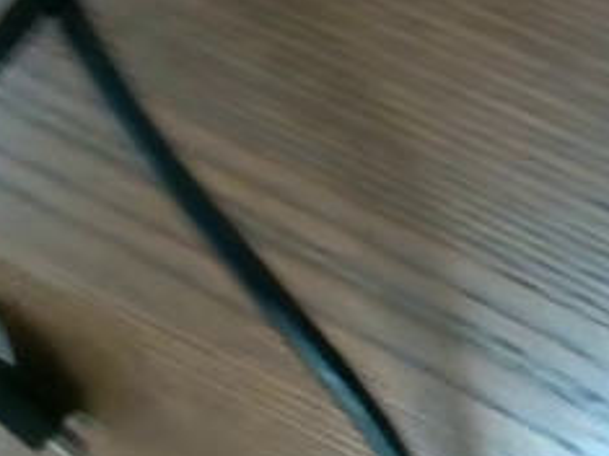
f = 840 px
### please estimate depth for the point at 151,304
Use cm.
19.8

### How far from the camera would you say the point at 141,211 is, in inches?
7.4

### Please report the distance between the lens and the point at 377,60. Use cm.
16.0

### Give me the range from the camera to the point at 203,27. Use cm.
16.6

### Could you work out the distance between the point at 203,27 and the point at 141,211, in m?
0.045

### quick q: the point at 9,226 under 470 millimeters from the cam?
yes

